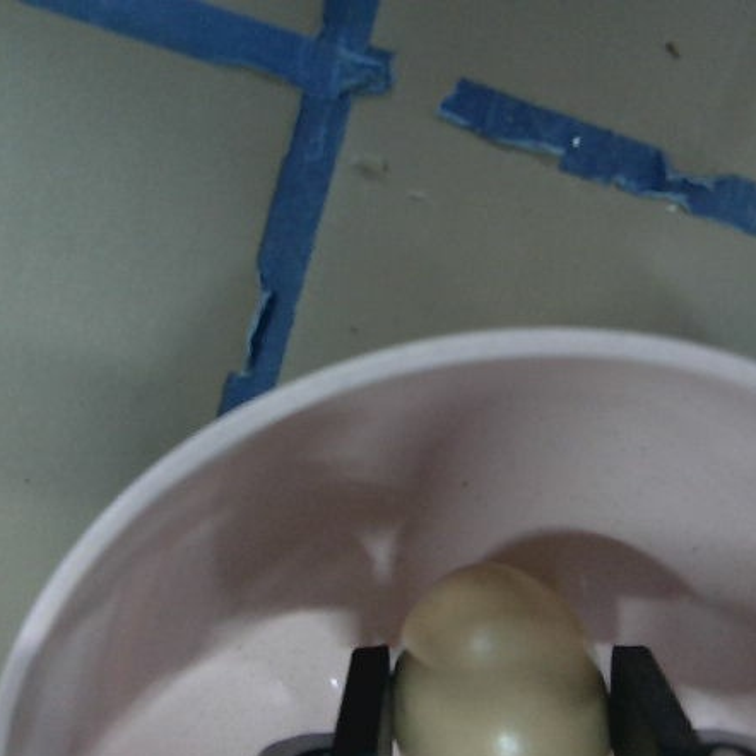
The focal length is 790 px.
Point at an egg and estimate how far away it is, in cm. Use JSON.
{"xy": [498, 683], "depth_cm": 13.8}
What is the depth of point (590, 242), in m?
0.156
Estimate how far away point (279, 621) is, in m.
0.165
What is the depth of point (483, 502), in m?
0.161
